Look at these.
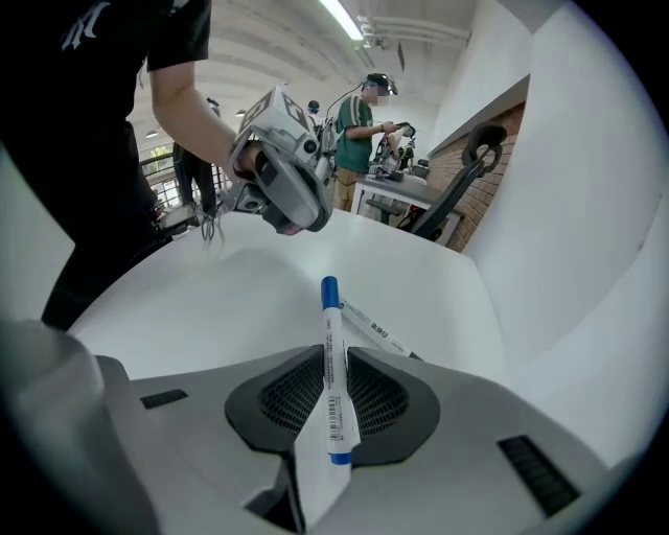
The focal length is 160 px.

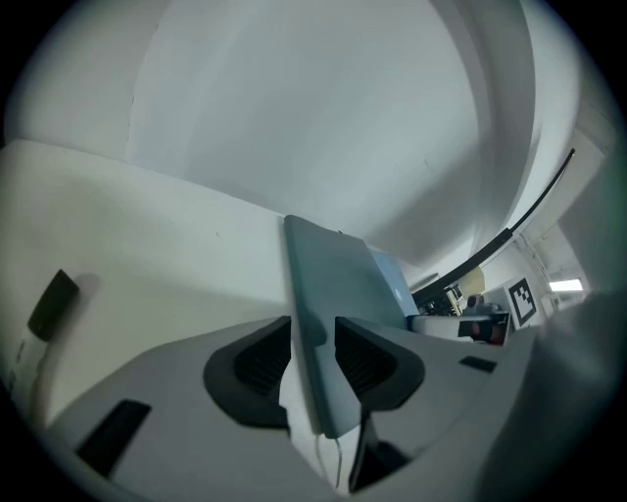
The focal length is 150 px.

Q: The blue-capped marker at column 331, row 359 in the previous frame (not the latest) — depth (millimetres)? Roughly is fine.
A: 107
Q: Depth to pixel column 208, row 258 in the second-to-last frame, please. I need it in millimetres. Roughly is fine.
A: 222
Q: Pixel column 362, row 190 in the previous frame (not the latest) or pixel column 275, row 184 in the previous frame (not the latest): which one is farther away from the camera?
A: pixel column 362, row 190 in the previous frame (not the latest)
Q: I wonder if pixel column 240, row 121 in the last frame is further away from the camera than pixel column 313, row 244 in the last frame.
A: Yes
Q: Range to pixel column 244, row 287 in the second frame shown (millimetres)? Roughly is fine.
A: 101
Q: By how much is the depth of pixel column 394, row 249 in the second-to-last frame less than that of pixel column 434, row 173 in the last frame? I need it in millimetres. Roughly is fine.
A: 93
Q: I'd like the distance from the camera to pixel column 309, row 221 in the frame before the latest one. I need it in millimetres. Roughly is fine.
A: 139
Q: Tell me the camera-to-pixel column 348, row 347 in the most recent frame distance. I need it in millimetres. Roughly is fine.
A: 86
